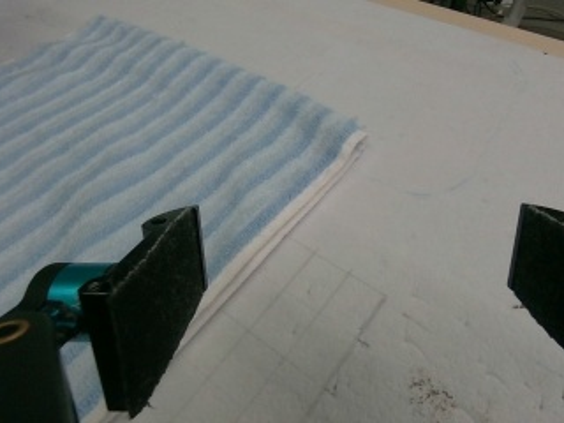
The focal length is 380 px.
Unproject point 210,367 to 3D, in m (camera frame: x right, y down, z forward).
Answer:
(-0.028, 0.062, 0.155)

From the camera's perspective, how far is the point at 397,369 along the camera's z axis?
0.148m

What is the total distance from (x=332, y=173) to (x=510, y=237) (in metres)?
0.099

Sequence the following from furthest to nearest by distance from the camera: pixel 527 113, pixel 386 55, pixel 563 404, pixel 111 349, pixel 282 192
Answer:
pixel 386 55 > pixel 527 113 > pixel 282 192 > pixel 563 404 > pixel 111 349

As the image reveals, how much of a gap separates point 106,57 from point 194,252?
277mm

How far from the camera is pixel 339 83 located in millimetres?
274

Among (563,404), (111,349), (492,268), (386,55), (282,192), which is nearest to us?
(111,349)

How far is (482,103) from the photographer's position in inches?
9.85

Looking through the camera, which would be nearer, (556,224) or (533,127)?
(556,224)

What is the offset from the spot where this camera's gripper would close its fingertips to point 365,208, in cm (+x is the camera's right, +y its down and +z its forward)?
(2.5, -0.8, 8.9)

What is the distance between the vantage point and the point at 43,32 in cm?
34.9

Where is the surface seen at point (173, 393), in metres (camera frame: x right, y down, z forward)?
(-0.041, 0.070, 0.150)

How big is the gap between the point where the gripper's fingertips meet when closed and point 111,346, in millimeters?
67

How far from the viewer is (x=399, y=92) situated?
0.263 metres

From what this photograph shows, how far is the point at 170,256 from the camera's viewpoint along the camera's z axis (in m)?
0.088

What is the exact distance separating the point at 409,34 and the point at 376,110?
0.370ft

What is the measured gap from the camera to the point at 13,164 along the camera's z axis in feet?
0.787

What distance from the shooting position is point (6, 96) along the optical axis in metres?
0.288

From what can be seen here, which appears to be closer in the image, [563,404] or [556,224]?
[556,224]

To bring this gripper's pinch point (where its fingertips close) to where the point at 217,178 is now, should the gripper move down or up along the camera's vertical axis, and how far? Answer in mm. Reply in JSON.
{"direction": "up", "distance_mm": 25}

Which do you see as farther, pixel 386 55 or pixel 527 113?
pixel 386 55

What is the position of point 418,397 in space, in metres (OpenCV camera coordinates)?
(0.052, 0.071, 0.141)

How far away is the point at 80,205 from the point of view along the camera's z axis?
0.216 metres

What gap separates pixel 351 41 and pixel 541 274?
27.6 cm

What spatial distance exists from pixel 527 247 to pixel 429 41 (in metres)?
0.272

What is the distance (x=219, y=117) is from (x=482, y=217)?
6.80 inches

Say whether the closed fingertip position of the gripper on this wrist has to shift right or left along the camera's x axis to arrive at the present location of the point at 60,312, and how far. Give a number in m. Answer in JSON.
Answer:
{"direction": "left", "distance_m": 0.058}
